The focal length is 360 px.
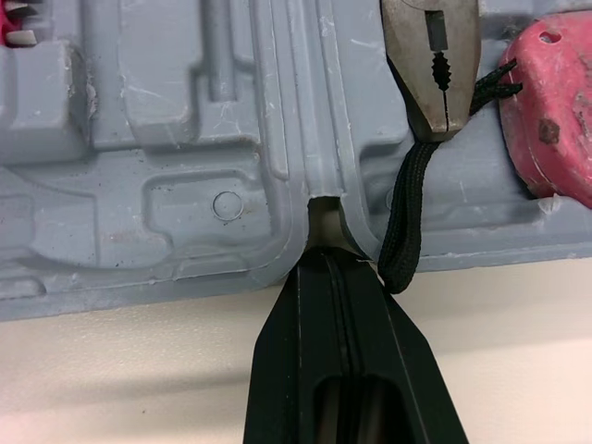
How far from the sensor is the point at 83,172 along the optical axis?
0.093m

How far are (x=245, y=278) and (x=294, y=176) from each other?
1.04 inches

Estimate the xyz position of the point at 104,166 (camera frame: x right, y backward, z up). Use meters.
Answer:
(-0.050, -0.093, 0.015)

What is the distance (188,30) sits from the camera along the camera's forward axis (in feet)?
0.282

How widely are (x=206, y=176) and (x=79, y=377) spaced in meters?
0.060

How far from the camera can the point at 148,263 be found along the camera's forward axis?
0.091m

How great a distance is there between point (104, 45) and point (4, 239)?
0.055m

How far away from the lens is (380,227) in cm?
9.2

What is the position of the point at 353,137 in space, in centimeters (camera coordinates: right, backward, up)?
(1.3, -8.7, 2.1)

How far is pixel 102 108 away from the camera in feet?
0.300

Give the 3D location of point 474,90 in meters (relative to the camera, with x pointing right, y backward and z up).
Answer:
(0.047, -0.095, 0.036)

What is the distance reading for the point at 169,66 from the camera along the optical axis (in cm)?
8.5

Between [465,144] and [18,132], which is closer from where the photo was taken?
[18,132]

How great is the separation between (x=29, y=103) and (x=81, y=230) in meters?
0.031

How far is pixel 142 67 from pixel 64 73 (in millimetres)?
17

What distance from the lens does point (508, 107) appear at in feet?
0.324

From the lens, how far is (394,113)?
9.0 centimetres

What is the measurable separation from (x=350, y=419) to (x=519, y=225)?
0.209 feet

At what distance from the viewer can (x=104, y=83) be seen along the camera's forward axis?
3.59 inches
